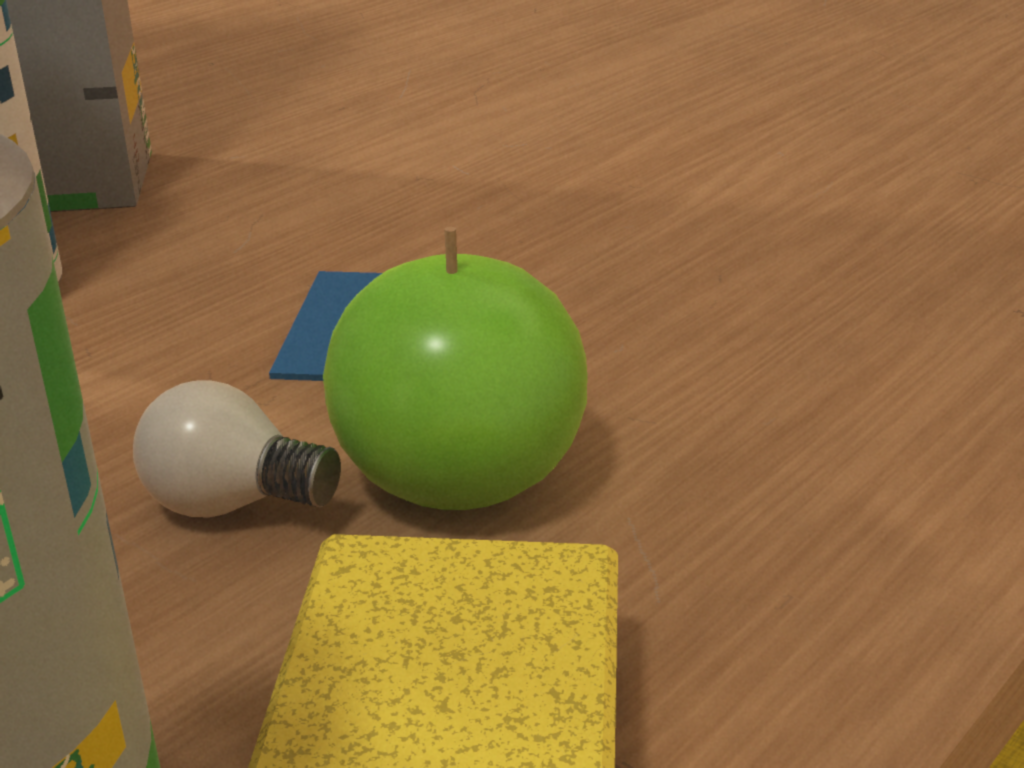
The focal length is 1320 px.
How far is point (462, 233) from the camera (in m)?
0.442
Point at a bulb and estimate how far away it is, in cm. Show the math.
Pixel: (225, 454)
Endpoints: (133, 448), (333, 448)
Size in pixels = 333 − 133 = 200 px
Actual size ≈ 4.5 cm
Depth = focal length × actual size / size in pixels = 1320 × 4.5 / 200 = 29.7 cm
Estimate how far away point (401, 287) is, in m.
0.288
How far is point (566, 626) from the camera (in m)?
0.234
